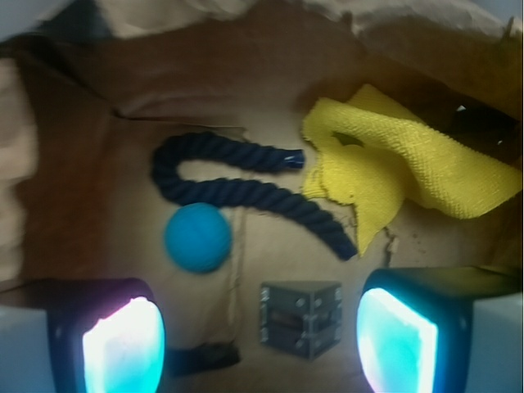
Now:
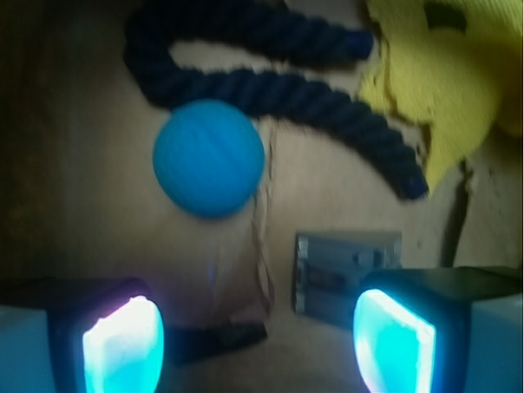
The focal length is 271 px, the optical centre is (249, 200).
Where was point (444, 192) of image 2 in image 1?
[373, 253]
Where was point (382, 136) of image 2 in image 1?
[316, 216]
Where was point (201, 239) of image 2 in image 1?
[195, 287]
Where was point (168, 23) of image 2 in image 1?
[176, 153]
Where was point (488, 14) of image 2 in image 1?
[368, 139]
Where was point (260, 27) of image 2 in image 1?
[232, 153]
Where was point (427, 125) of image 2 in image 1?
[353, 206]
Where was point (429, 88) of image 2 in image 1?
[350, 181]
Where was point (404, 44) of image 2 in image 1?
[330, 153]
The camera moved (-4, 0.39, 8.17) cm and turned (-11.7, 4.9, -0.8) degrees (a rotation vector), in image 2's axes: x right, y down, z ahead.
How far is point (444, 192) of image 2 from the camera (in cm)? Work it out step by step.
Same point in image 1: (373, 253)
Lens distortion: too large to triangulate
Depth: about 17.6 cm
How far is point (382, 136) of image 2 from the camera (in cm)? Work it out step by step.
Same point in image 1: (316, 216)
Lens distortion: small
Without the rotation = (316, 216) rotated by (11.7, -4.9, 0.8) degrees = (292, 161)
Shift in x = 292 - 382 = -90 px
Pixels from centre = 292 - 249 = 43 px
Depth = (focal length * move right - pixels from centre * move ahead) / shift = (271 * (-4) - 43 * 8.17) / (-90) = (-1084 - 351.31) / (-90) = -1435.31 / (-90) = 15.9 cm
